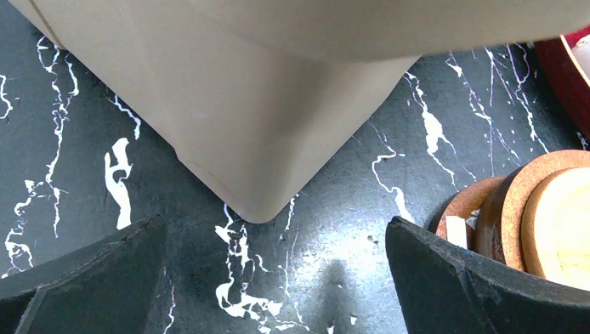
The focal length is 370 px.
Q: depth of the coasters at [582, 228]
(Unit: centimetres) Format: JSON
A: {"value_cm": 16.1}
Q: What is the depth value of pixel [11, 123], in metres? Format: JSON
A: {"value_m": 0.184}
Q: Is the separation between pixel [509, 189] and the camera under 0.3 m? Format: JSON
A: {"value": true}
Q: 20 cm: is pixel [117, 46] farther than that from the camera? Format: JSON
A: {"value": false}
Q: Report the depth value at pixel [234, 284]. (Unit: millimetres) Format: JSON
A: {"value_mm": 170}
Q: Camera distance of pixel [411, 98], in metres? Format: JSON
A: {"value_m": 0.230}
